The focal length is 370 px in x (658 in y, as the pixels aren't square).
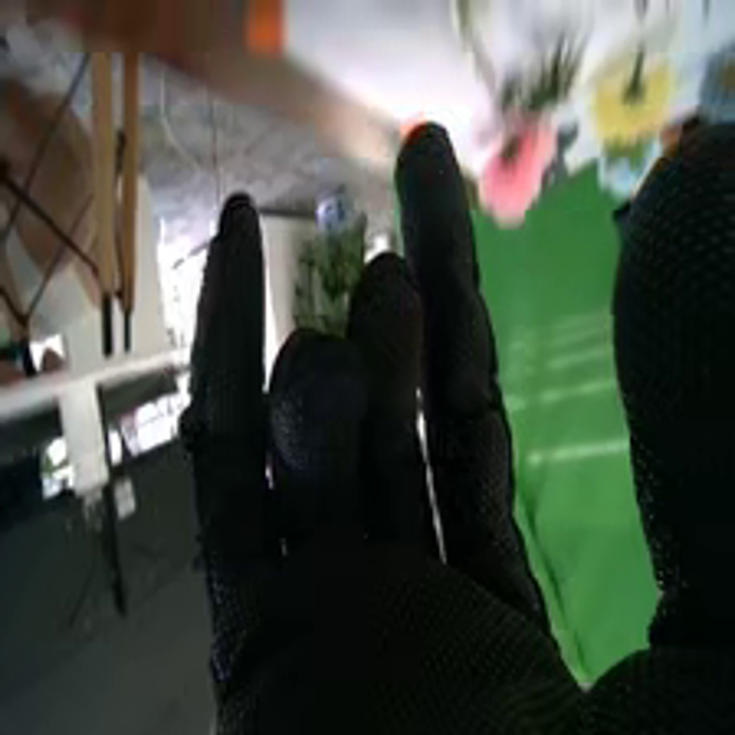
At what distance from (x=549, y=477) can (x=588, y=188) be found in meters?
0.57

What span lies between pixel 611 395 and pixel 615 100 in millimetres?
1209

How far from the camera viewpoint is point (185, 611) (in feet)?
2.22

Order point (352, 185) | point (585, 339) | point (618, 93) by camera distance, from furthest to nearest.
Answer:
point (352, 185) > point (585, 339) > point (618, 93)

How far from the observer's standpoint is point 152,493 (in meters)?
0.66

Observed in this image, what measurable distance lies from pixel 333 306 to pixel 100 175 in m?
2.13

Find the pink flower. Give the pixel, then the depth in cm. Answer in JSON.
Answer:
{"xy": [520, 165], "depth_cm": 23.5}

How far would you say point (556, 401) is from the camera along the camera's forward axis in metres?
1.31

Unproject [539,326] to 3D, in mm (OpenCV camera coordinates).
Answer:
(591, -76, 1294)

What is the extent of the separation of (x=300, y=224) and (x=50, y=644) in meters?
2.58

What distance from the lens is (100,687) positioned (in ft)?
1.92

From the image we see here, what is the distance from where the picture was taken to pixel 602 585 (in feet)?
4.32

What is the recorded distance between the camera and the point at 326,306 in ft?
9.24

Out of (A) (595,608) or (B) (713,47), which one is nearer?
(B) (713,47)

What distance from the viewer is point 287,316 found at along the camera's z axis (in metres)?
2.88

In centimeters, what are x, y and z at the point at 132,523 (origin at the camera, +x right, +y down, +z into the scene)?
(-40.2, 15.1, 62.2)

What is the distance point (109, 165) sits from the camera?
0.71 metres

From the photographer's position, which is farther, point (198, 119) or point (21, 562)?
point (198, 119)
